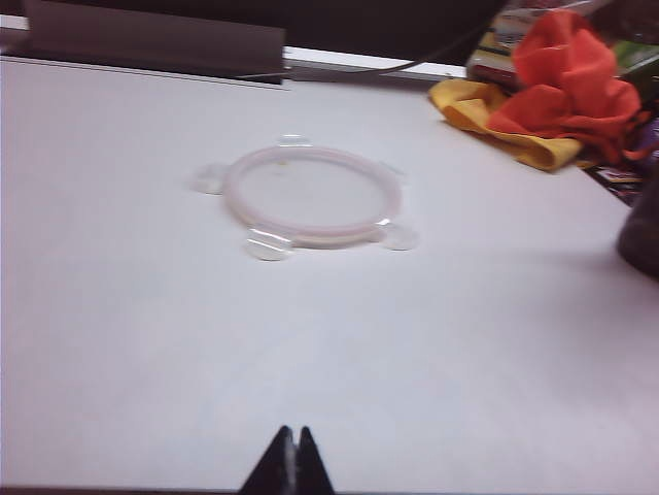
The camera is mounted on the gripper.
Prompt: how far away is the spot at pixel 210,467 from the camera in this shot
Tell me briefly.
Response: Looks like 21.1 centimetres.

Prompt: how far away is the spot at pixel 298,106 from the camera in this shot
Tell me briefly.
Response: Looks like 59.3 centimetres.

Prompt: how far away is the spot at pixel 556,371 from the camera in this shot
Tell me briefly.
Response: Looks like 27.9 centimetres.

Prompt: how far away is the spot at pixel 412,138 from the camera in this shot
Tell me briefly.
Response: Looks like 54.8 centimetres.

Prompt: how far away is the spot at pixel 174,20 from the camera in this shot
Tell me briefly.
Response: Looks like 66.6 centimetres.

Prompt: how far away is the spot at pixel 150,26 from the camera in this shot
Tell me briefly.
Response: Looks like 66.7 centimetres.

